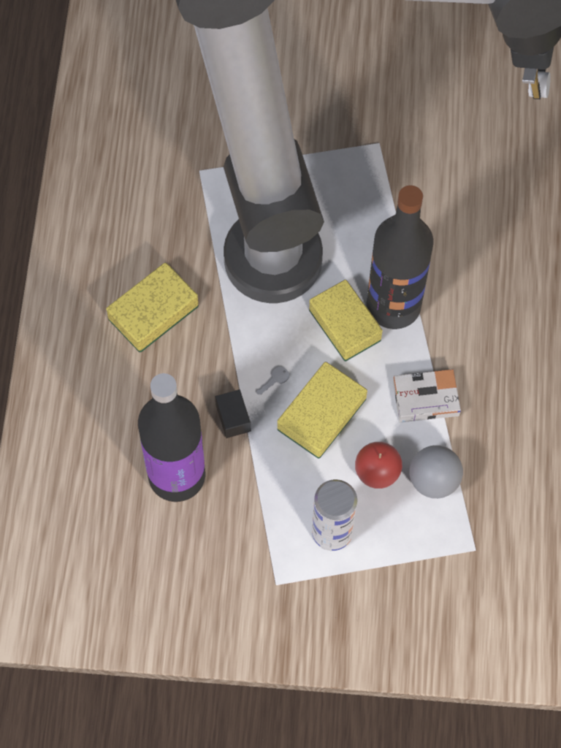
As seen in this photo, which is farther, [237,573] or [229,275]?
[229,275]

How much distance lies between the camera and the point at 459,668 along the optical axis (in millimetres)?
2098

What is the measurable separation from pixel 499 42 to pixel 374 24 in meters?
0.187

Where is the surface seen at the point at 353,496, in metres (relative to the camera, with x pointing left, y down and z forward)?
(-0.090, 0.150, 2.044)

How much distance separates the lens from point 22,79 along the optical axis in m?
3.491

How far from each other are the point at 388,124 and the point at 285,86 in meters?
0.162

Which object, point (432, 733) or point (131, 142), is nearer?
point (131, 142)

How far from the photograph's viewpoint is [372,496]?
218.6cm

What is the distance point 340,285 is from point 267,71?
1.623ft

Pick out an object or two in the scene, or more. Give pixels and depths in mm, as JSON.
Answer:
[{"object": "can", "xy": [334, 514], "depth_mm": 2035}, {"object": "sponge", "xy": [345, 320], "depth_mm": 2249}]

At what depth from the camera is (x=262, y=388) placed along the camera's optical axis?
2243 mm

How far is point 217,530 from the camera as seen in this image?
2.168 m

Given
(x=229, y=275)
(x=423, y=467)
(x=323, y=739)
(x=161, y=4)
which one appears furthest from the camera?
(x=323, y=739)

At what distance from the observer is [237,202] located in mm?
2135

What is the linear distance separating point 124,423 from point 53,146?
0.444 m

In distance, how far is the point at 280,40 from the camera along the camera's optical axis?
97.31 inches

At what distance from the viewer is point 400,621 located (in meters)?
2.122

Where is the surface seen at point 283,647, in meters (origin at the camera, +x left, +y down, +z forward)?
(-0.004, 0.345, 2.107)
